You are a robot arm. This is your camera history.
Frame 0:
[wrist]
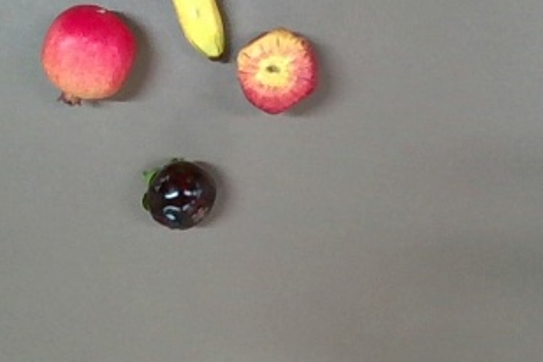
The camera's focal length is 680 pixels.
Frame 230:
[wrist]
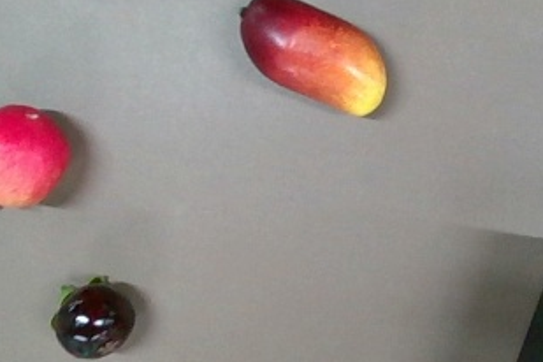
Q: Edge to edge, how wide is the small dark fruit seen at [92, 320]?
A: 5.9 cm
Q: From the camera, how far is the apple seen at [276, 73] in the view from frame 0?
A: 55.4 cm
